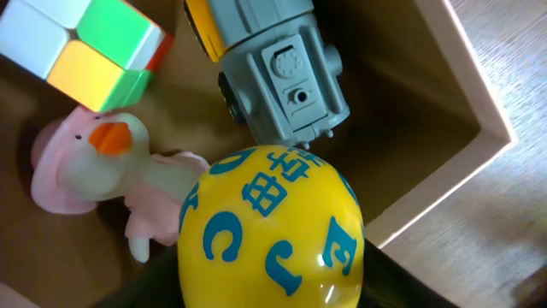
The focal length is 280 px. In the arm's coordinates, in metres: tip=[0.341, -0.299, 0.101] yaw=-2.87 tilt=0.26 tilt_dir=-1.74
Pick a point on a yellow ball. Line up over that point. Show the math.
Yellow ball: at (269, 226)
Where the gripper would land: (256, 168)
Gap right in the image ≈ -0.003 m
Gap up in the image ≈ 0.022 m (as if seen from straight overhead; perspective puts the point's pixel below the landing spot)
Image right, in the arm's axes = (cos(yaw), sin(yaw)) = (cos(-2.87), sin(-2.87)) = (-0.963, -0.268)
Image up, in the arm's axes = (-sin(yaw), cos(yaw)) = (0.268, -0.963)
Move = gap right · image right + gap up · image up = -0.003 · (-0.963, -0.268) + 0.022 · (0.268, -0.963) = (0.009, -0.020) m
Target = tip + move = (0.341, -0.299) + (0.009, -0.020) = (0.350, -0.319) m
Distance to move = √(0.009² + (-0.020)²) = 0.022 m
Lined up before the move (within 0.02 m)? 0.022 ≥ 0.02, so no
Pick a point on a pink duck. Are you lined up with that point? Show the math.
Pink duck: at (94, 162)
Where the gripper would land: (256, 168)
Gap right in the image ≈ -0.083 m
Gap up in the image ≈ 0.018 m
Image right, in the arm's axes = (cos(yaw), sin(yaw)) = (cos(-2.87), sin(-2.87)) = (-0.963, -0.268)
Image up, in the arm's axes = (-sin(yaw), cos(yaw)) = (0.268, -0.963)
Move = gap right · image right + gap up · image up = -0.083 · (-0.963, -0.268) + 0.018 · (0.268, -0.963) = (0.085, 0.005) m
Target = tip + move = (0.341, -0.299) + (0.085, 0.005) = (0.426, -0.294) m
Distance to move = √(0.085² + 0.005²) = 0.085 m
Lined up (within 0.02 m)? 0.085 ≥ 0.02, so no
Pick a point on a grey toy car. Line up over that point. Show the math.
Grey toy car: at (278, 73)
Where the gripper would land: (256, 168)
Gap right in the image ≈ 0.005 m
Gap up in the image ≈ 0.061 m
Image right, in the arm's axes = (cos(yaw), sin(yaw)) = (cos(-2.87), sin(-2.87)) = (-0.963, -0.268)
Image up, in the arm's axes = (-sin(yaw), cos(yaw)) = (0.268, -0.963)
Move = gap right · image right + gap up · image up = 0.005 · (-0.963, -0.268) + 0.061 · (0.268, -0.963) = (0.012, -0.060) m
Target = tip + move = (0.341, -0.299) + (0.012, -0.060) = (0.353, -0.359) m
Distance to move = √(0.012² + (-0.060)²) = 0.061 m
Lined up before the move (within 0.02 m)? 0.061 ≥ 0.02, so no
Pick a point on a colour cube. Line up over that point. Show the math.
Colour cube: at (81, 43)
Where the gripper would land: (256, 168)
Gap right in the image ≈ -0.079 m
Gap up in the image ≈ 0.074 m
Image right, in the arm's axes = (cos(yaw), sin(yaw)) = (cos(-2.87), sin(-2.87)) = (-0.963, -0.268)
Image up, in the arm's axes = (-sin(yaw), cos(yaw)) = (0.268, -0.963)
Move = gap right · image right + gap up · image up = -0.079 · (-0.963, -0.268) + 0.074 · (0.268, -0.963) = (0.096, -0.050) m
Target = tip + move = (0.341, -0.299) + (0.096, -0.050) = (0.437, -0.349) m
Distance to move = √(0.096² + (-0.050)²) = 0.108 m
Lined up before the move (within 0.02 m)? 0.108 ≥ 0.02, so no
